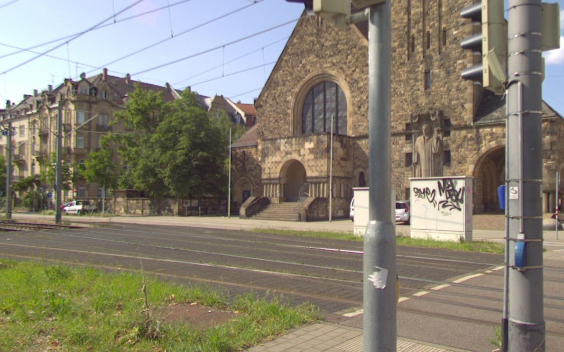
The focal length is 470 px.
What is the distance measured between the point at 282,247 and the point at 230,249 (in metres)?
1.69

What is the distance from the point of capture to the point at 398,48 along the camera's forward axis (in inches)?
88.2

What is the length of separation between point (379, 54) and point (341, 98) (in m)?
40.3

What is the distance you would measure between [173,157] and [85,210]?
12.2 m

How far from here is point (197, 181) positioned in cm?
4486

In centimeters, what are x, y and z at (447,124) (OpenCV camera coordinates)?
(1269, -385, 3559)

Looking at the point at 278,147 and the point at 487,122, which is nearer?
the point at 487,122

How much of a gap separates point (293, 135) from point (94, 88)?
43490 millimetres

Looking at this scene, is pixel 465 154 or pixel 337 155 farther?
pixel 337 155

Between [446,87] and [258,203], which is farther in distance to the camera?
[258,203]

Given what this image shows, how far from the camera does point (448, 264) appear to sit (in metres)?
10.6

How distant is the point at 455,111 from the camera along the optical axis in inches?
1331

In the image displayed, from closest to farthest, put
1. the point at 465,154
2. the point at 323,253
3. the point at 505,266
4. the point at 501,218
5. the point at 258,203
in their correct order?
the point at 505,266 < the point at 323,253 < the point at 501,218 < the point at 465,154 < the point at 258,203

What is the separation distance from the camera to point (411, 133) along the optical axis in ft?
119

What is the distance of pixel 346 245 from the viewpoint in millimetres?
14937

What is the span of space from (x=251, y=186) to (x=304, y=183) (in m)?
7.53

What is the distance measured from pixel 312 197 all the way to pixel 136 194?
23.2 m

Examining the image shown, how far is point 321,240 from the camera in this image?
660 inches

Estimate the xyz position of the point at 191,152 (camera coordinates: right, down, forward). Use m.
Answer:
(-8.50, -2.15, 45.72)

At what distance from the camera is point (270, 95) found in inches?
1841

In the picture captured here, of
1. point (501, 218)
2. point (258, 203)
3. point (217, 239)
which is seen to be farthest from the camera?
point (258, 203)

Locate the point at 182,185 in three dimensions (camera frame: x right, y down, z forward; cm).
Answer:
(-923, 88, 4491)

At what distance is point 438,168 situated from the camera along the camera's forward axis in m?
34.5
